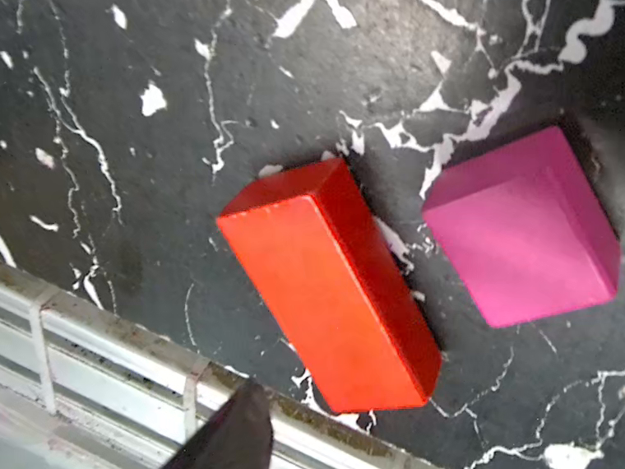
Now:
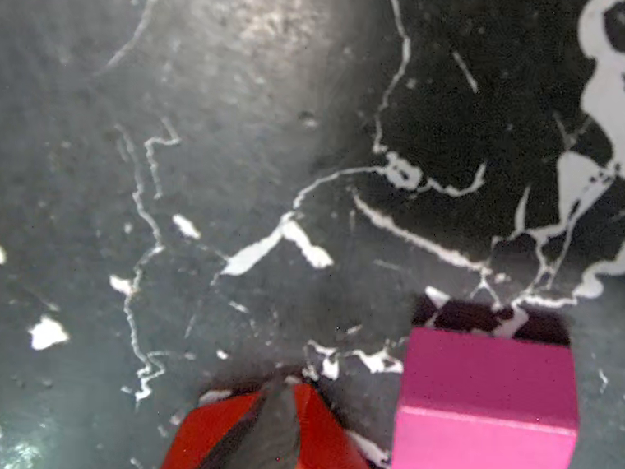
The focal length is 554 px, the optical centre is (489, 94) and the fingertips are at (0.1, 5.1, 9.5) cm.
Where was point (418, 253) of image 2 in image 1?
[424, 13]
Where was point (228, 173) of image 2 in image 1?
out of view
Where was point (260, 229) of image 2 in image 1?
out of view
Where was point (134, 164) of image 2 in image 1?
out of view
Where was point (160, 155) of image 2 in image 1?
out of view
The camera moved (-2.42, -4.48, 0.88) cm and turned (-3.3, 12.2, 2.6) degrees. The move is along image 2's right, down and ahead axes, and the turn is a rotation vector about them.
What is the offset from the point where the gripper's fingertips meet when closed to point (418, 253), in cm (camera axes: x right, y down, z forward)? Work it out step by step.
In image 1: (424, 13)
Lens distortion: small
Without the rotation = (424, 13) rotated by (3.3, -12.2, -2.6) degrees = (293, -19)
Parallax in y = -19 - 253 = -272 px
Pixels from centre = -19 - 94 = -113 px
Depth = (focal length * move down - pixels from centre * move ahead) / parallax = (554 * (-4.48) - (-113) * 0.88) / (-272) = (-2481.92 - (-99.44)) / (-272) = -2382.48 / (-272) = 8.8 cm
Right of the camera: about -1.1 cm
Down from the camera: about 2.3 cm
Offset = (right, down, depth) - fingertips = (-1.1, 2.3, 8.8) - (0.1, 5.1, 9.5) = (-1.2, -2.8, -0.7) cm
Between the fingers? no
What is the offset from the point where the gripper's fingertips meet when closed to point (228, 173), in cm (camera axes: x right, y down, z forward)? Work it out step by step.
In image 1: out of view, so can't triangulate
Depth: about 8.7 cm
Right of the camera = (x - centre x) * depth / focal length = (228 - 489) * 8.7 / 554 = -4.1 cm
Down from the camera = (y - centre y) * depth / focal length = (173 - 94) * 8.7 / 554 = 1.2 cm
Offset = (right, down, depth) - fingertips = (-4.1, 1.2, 8.7) - (0.1, 5.1, 9.5) = (-4.2, -3.9, -0.8) cm
Between the fingers? no
